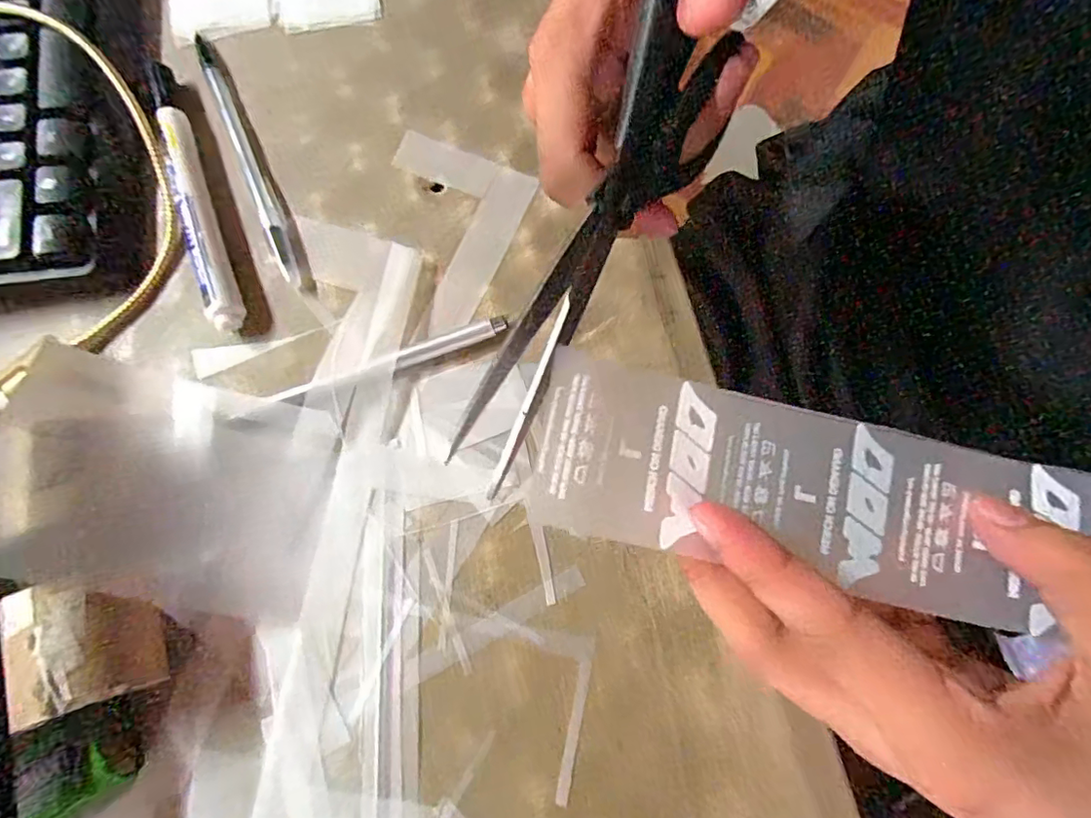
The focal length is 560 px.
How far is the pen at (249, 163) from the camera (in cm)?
26.9
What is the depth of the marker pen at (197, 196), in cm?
26.0
